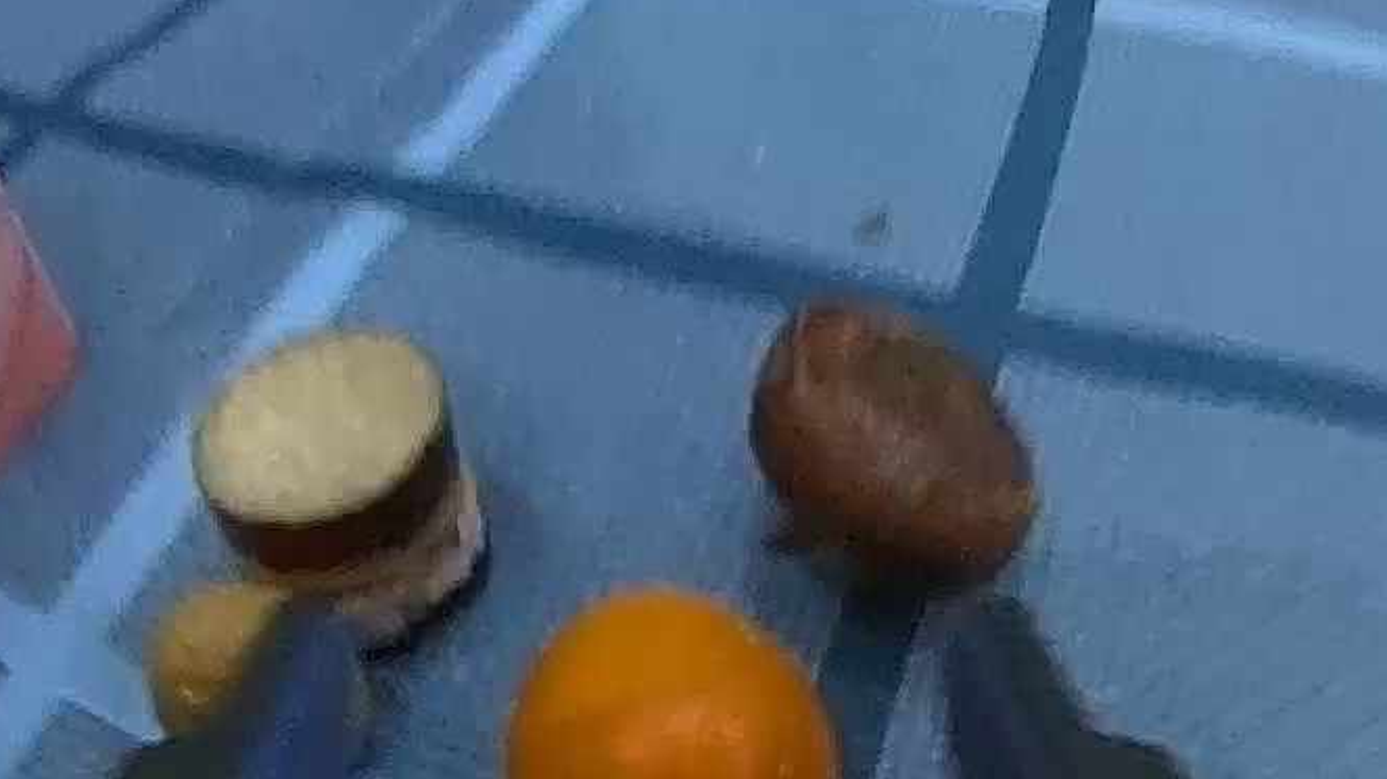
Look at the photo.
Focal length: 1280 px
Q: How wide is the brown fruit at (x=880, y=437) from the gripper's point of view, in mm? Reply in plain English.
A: To fit around the brown fruit at (x=880, y=437), the fingers should spread 38 mm.
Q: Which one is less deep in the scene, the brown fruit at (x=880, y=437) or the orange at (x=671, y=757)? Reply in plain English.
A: Between the brown fruit at (x=880, y=437) and the orange at (x=671, y=757), the lens is nearest to the orange.
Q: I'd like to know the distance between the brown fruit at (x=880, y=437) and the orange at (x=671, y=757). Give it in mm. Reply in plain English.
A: Measured in 3D, the distance from the brown fruit at (x=880, y=437) to the orange at (x=671, y=757) is 48 mm.
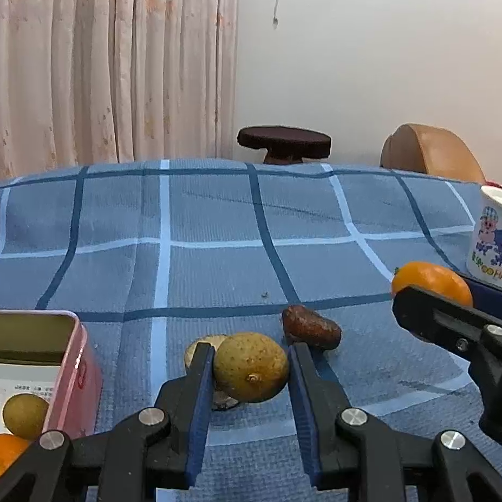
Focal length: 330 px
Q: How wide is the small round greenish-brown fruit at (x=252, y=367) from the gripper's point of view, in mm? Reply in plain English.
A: To fit around the small round greenish-brown fruit at (x=252, y=367), the fingers should spread 25 mm.
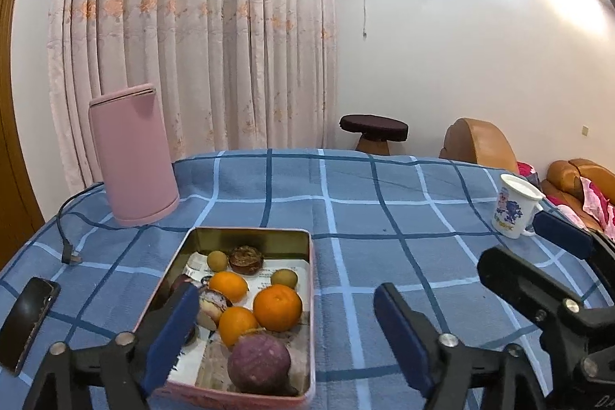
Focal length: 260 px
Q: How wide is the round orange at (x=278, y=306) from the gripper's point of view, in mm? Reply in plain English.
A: To fit around the round orange at (x=278, y=306), the fingers should spread 45 mm.
